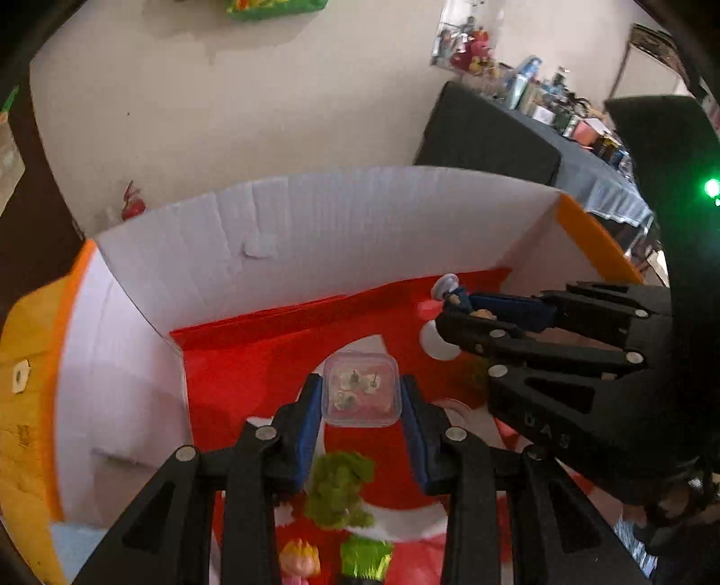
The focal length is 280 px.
The real-world distance between the point at [377, 342] and the point at [237, 506] is approximately 149 mm.
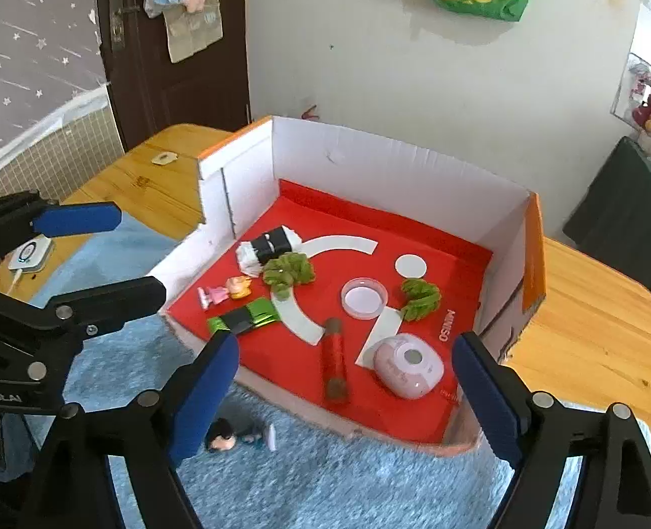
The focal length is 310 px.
The real-world distance between the point at [241, 471] and the point at [480, 165] is approximately 1332 mm.
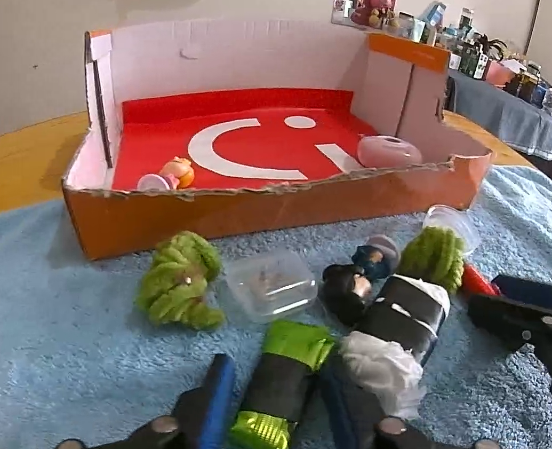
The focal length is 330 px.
The real-world distance between the point at [182, 110] and the point at [343, 36] is approximately 194 mm.
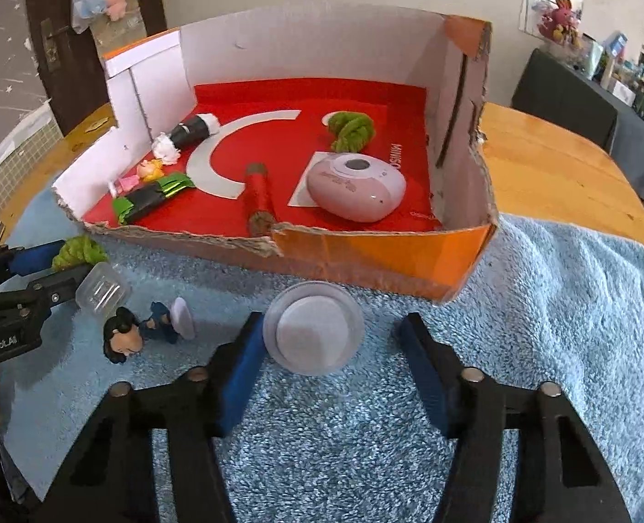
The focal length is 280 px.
The real-world distance between the point at [281, 268] and the point at [399, 284] is approximately 54 mm.
